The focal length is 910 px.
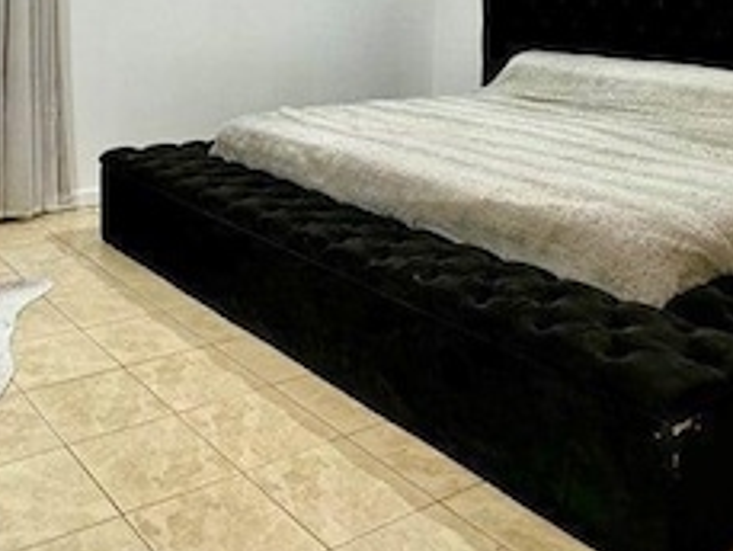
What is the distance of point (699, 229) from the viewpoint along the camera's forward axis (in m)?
2.31

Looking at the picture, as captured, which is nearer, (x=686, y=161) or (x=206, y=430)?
(x=206, y=430)

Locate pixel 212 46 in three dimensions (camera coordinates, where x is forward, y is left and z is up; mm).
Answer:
(4565, 800, 1179)

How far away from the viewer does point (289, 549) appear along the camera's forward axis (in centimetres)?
183

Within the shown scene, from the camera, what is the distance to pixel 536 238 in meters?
2.40

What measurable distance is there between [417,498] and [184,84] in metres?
3.02

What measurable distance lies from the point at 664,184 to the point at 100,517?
175 centimetres

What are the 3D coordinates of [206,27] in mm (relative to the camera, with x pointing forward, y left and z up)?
(4516, 825, 1267)

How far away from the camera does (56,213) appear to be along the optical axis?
13.5ft

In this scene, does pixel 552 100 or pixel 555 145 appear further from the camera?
pixel 552 100

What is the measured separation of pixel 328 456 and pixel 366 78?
349 centimetres

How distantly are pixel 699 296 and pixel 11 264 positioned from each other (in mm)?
2450

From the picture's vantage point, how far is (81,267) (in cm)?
343

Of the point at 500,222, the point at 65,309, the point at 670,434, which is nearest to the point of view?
the point at 670,434

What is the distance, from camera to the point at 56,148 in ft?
13.1

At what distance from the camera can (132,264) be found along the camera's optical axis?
11.5 feet

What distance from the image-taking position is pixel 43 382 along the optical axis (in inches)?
96.6

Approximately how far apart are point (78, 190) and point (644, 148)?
2492mm

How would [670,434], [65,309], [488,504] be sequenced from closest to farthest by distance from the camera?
[670,434] → [488,504] → [65,309]

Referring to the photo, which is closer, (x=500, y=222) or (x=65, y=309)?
(x=500, y=222)

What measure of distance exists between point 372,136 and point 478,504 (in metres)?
1.56

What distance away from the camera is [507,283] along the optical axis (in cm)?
223

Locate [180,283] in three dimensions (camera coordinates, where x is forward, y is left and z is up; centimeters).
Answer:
(325, 68, -3)
